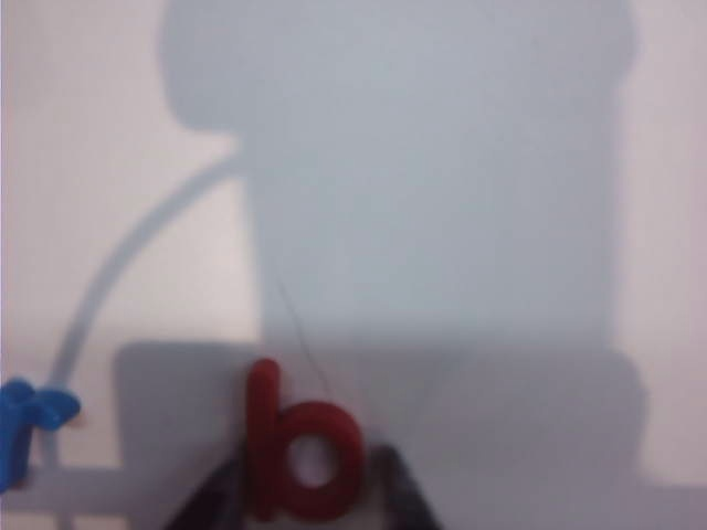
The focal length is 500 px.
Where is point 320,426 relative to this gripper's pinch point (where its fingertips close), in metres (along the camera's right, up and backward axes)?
(0.002, 0.007, 0.002)

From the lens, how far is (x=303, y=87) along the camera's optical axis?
0.287 ft

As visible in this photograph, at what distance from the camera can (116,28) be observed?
8.7 cm

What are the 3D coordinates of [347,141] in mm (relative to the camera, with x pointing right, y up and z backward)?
(-2, 22, -89)

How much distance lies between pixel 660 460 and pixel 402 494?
5.4 centimetres

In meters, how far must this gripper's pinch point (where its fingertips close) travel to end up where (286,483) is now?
0.007

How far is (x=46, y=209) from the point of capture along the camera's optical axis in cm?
9.4

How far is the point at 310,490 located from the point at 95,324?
0.05m

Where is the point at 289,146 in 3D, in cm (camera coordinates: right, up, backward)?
(-1.2, 2.1, -9.0)

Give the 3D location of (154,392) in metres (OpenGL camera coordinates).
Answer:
(-0.041, -0.026, -0.100)

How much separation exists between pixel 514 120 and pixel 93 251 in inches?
3.16

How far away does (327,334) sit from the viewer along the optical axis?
9.6cm

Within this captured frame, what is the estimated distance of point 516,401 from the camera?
9.7 cm

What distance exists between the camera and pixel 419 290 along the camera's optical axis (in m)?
0.09

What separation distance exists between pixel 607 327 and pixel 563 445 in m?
0.03

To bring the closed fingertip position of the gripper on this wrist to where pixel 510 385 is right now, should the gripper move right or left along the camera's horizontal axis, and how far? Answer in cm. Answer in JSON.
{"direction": "right", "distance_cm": 3.8}

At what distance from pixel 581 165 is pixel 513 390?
4.4 centimetres

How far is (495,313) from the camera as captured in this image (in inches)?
3.70

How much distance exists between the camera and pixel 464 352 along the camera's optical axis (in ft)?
0.31

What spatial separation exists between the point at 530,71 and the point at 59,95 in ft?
0.27

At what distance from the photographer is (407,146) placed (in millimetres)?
89
